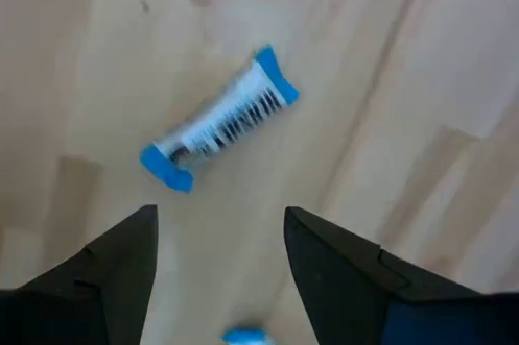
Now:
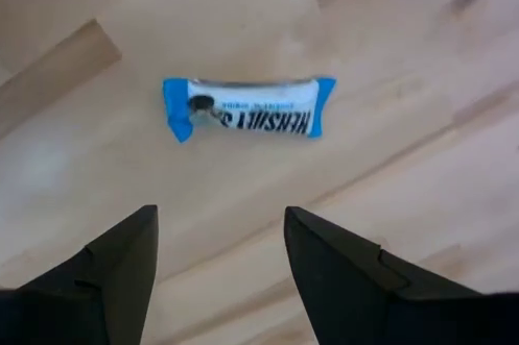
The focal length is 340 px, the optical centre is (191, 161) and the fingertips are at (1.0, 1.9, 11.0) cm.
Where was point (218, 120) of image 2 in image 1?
[201, 155]
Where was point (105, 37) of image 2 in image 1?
[78, 161]
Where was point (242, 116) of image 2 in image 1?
[216, 138]
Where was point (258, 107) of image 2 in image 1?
[222, 121]
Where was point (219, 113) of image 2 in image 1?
[197, 150]
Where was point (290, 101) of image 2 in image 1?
[244, 95]
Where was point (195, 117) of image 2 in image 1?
[183, 166]
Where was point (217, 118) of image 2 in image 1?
[199, 155]
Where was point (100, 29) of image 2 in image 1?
[71, 159]
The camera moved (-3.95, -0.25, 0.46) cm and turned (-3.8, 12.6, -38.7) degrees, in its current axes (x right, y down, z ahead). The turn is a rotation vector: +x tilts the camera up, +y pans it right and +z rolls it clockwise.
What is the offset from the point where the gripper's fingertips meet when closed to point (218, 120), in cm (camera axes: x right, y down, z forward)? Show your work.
Same point in image 1: (201, 155)
Lens distortion: small
With the camera's turn undone = (201, 155) rotated by (3.8, -12.6, 38.7) degrees = (140, 117)
Shift in x = 140 − 218 = -78 px
Pixels from centre = 140 − 191 = -51 px
Depth = (focal length × move right − pixels from centre × move ahead) / shift = (340 × (-3.95) − (-51) × 0.46) / (-78) = (-1343 − (-23.46)) / (-78) = -1319.54 / (-78) = 16.9 cm
Right of the camera = (x − centre x) × depth / focal length = (218 − 191) × 16.9 / 340 = 1.3 cm
Down from the camera = (y − centre y) × depth / focal length = (120 − 161) × 16.9 / 340 = -2.0 cm
Offset = (right, down, depth) − fingertips = (1.3, -2.0, 16.9) − (1.0, 1.9, 11.0) = (0.3, -3.9, 5.9) cm
Between the fingers? no
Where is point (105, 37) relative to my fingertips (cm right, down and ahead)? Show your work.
Same point in image 1: (78, 161)
Lens distortion: small
With the camera's turn undone = (78, 161) rotated by (3.8, -12.6, 38.7) degrees = (28, 34)
Shift in x = 28 − 105 = -77 px
Pixels from centre = 28 − 191 = -163 px
Depth = (focal length × move right − pixels from centre × move ahead) / shift = (340 × (-3.95) − (-163) × 0.46) / (-77) = (-1343 − (-74.98)) / (-77) = -1268.02 / (-77) = 16.5 cm
Right of the camera = (x − centre x) × depth / focal length = (105 − 191) × 16.5 / 340 = -4.2 cm
Down from the camera = (y − centre y) × depth / focal length = (37 − 161) × 16.5 / 340 = -6.0 cm
Offset = (right, down, depth) − fingertips = (-4.2, -6.0, 16.5) − (1.0, 1.9, 11.0) = (-5.2, -7.9, 5.5) cm
Between the fingers? no
